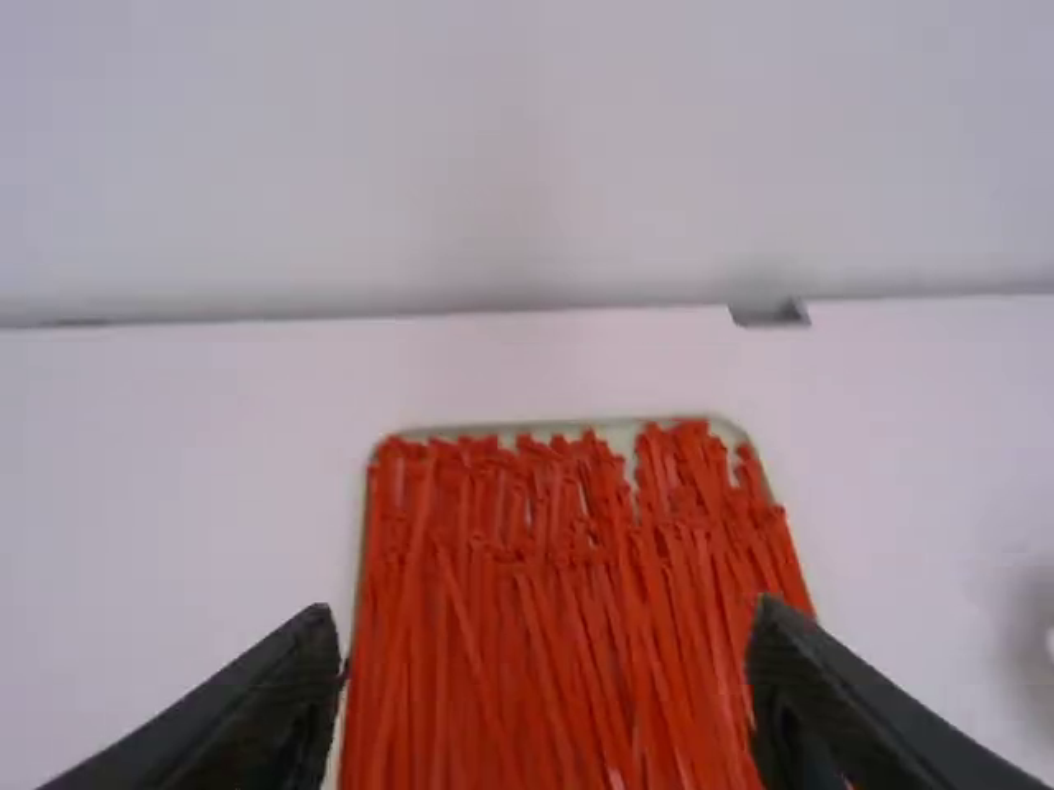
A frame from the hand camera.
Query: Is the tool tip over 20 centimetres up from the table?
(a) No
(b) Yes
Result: b
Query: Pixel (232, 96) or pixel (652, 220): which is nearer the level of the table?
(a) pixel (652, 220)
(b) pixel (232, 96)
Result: a
